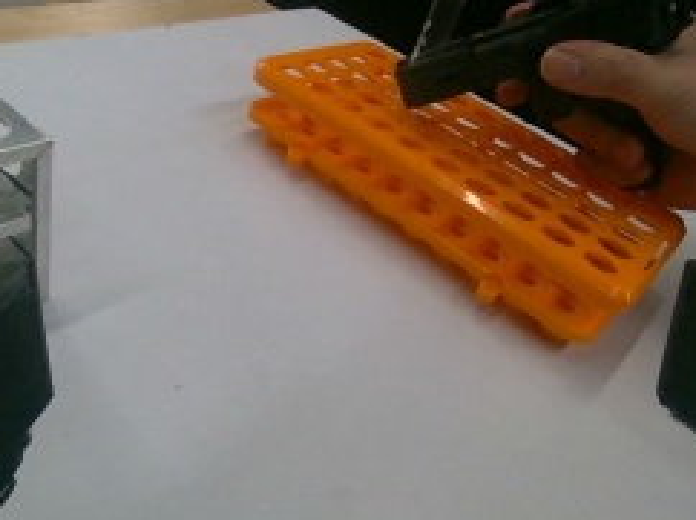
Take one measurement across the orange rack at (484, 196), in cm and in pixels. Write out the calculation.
Actual size ≈ 23.8 cm
Edges: (258, 71), (643, 294)
Size in pixels = sqrt((643 - 258)^2 + (294 - 71)^2) = 445 px
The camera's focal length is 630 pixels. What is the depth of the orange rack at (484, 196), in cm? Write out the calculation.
Distance from the camera = focal length * actual size / size in pixels = 630 * 23.8 / 445 = 33.7 cm
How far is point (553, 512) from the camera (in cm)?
23.8
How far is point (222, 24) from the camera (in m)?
0.54
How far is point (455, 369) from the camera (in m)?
0.28
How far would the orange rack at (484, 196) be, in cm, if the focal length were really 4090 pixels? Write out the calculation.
Distance from the camera = focal length * actual size / size in pixels = 4090 * 23.8 / 445 = 218.7 cm
